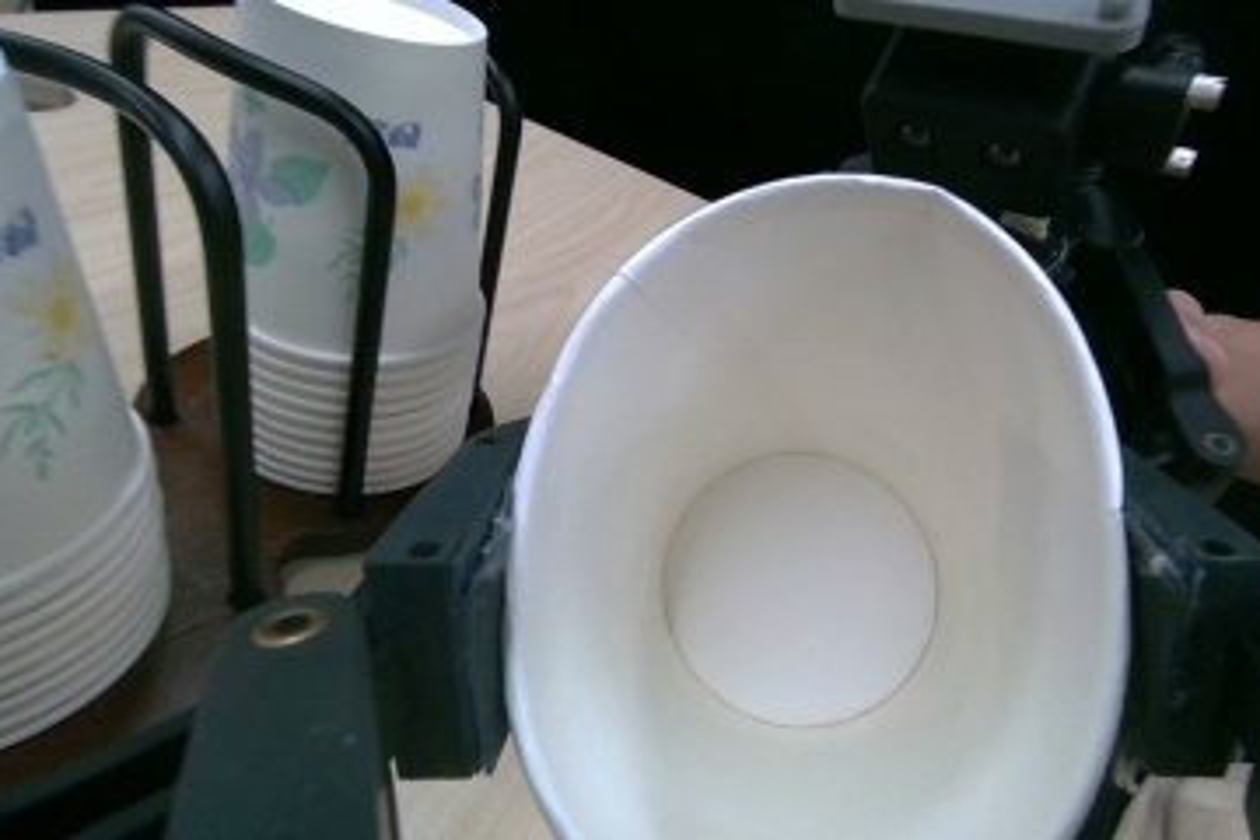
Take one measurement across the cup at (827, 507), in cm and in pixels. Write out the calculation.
True span ≈ 6.2 cm
Opposite edges: (512, 507), (1118, 507)
Span in pixels = 1118 - 512 = 606 px
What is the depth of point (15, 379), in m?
0.119
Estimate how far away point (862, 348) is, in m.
0.094
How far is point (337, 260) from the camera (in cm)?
18.0
